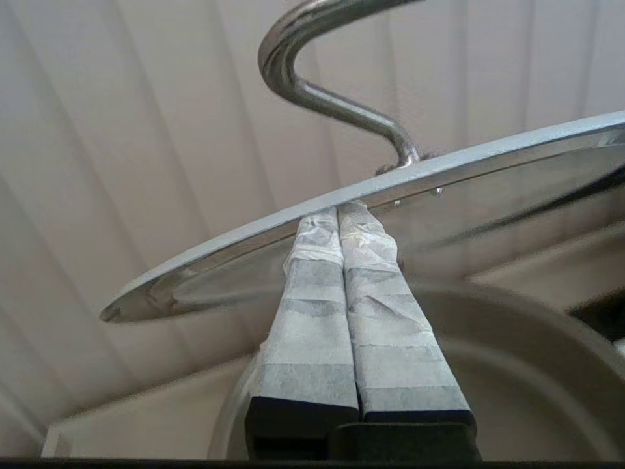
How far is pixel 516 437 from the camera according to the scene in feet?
1.178

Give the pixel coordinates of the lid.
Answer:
(405, 189)

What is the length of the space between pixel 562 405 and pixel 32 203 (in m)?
0.499

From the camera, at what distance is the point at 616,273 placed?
20.56 inches

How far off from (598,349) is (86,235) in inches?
18.11

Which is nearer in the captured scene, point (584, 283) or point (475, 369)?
point (475, 369)

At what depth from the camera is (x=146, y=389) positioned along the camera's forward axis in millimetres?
515

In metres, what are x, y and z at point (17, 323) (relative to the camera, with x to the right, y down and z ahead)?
(-0.314, 0.094, 0.434)

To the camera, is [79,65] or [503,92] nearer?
[79,65]

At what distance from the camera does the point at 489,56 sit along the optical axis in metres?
0.435

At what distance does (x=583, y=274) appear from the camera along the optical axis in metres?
0.531

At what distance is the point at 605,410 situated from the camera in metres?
0.319

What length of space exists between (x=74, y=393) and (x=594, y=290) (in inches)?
25.04

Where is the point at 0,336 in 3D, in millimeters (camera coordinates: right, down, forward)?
(-333, 109, 436)

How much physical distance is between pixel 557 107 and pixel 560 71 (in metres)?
0.040

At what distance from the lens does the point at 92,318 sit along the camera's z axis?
457mm

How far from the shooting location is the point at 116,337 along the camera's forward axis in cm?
47.5

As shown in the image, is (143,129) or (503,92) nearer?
(143,129)
